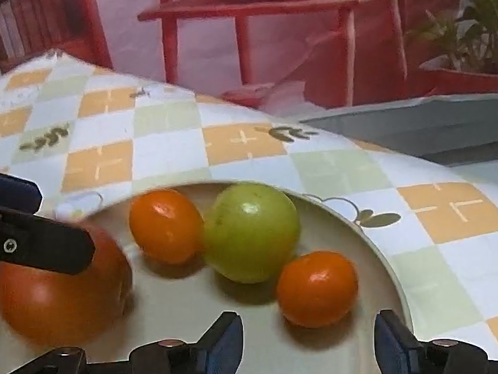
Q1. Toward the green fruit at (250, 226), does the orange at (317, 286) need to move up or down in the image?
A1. Up.

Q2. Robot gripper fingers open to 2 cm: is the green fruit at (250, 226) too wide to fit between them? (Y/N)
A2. Y.

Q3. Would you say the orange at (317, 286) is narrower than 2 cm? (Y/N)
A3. N.

